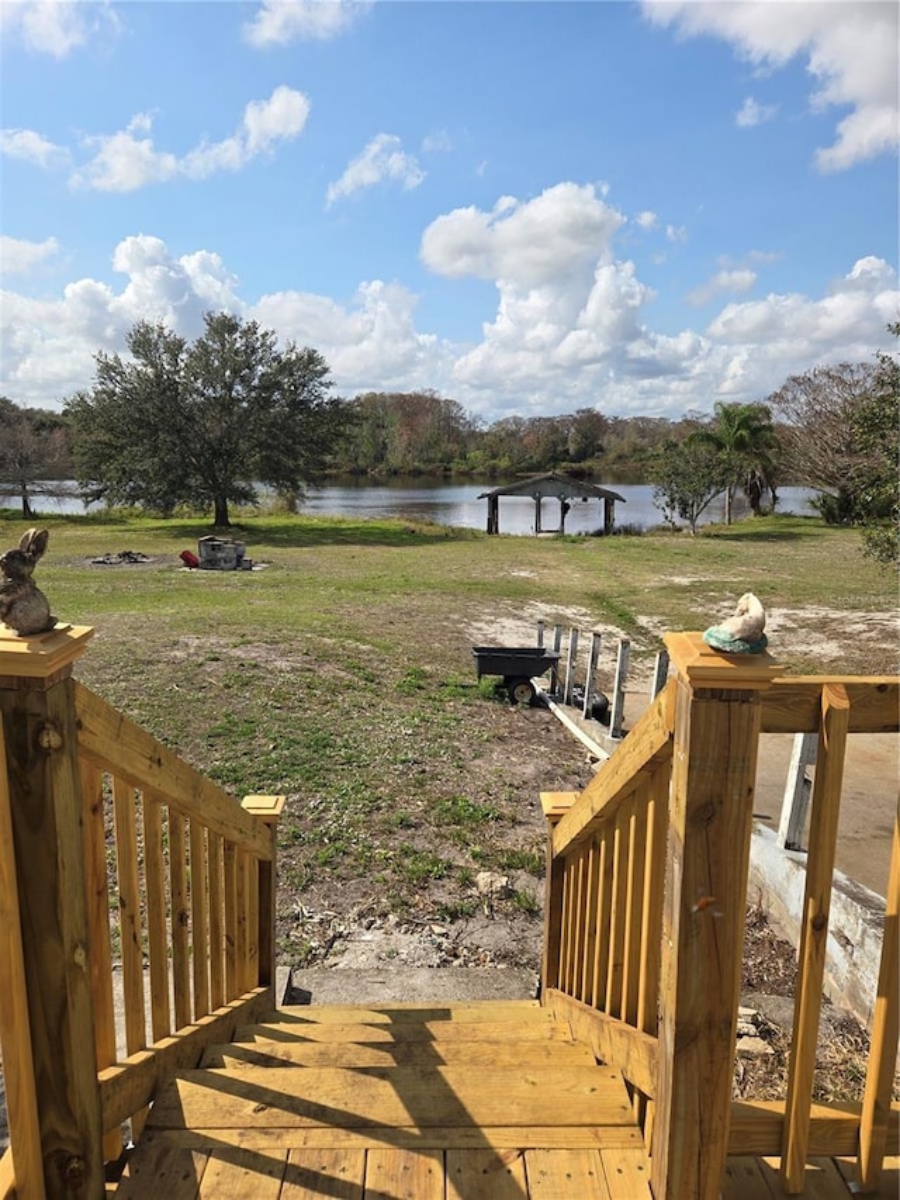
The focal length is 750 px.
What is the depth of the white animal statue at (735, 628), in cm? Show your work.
Endpoints: (702, 639), (767, 639)
Real span ≈ 11.8 cm
Apparent span = 767 - 702 = 65 px
Depth = focal length · real span / apparent span = 750 · 11.8 / 65 = 136.2 cm
